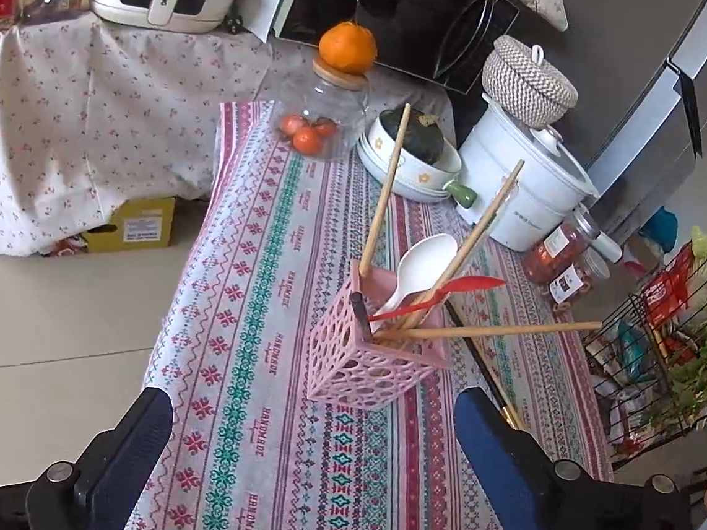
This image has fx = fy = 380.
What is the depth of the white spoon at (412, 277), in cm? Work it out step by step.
Real span ≈ 7.5 cm
Opposite edges: (388, 312), (445, 233)
Apparent span = √((445 - 388)² + (312 - 233)²) = 97 px
Distance = focal length · real span / apparent span = 380 · 7.5 / 97 = 29.4 cm
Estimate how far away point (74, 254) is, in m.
0.634
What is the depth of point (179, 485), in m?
0.230
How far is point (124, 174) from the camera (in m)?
0.584
